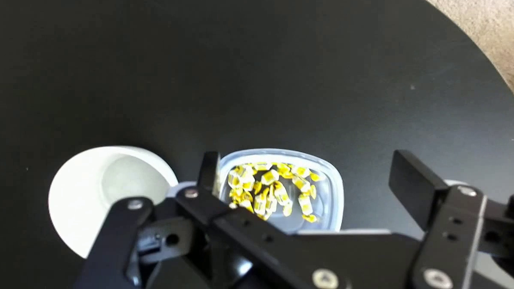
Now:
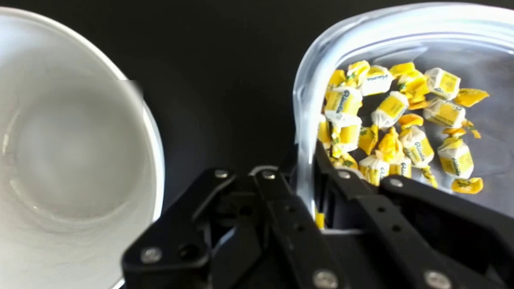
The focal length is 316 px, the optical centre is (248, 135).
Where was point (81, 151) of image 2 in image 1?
[137, 184]
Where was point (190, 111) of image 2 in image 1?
[195, 173]
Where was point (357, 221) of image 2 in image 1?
on the gripper
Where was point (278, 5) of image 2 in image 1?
[250, 133]
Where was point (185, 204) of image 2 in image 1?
on the gripper
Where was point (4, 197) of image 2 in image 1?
[97, 202]
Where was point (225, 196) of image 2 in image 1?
on the gripper
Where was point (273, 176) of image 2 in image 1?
on the gripper
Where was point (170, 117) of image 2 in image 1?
[185, 174]
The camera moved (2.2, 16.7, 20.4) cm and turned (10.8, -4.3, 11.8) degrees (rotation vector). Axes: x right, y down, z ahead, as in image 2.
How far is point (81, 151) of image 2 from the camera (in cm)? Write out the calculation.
Same point in image 1: (137, 184)
Lens distortion: small
With the camera's turn undone = (137, 184) rotated by (-10.8, 4.3, -11.8) degrees = (177, 266)
Shift in y = 266 - 151 = 115 px
Pixels from centre = 266 - 135 = 131 px
Depth = (focal length * move down - pixels from centre * move ahead) / shift = (316 * 16.7 - 131 * 20.4) / 115 = (5277.2 - 2672.4) / 115 = 2604.8 / 115 = 22.7 cm
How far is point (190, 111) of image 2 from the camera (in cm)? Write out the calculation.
Same point in image 1: (195, 173)
Lens distortion: small
With the camera's turn undone = (195, 173) rotated by (-10.8, 4.3, -11.8) degrees = (233, 243)
Shift in y = 243 - 111 = 132 px
Pixels from centre = 243 - 135 = 108 px
Depth = (focal length * move down - pixels from centre * move ahead) / shift = (316 * 16.7 - 108 * 20.4) / 132 = (5277.2 - 2203.2) / 132 = 3074 / 132 = 23.3 cm
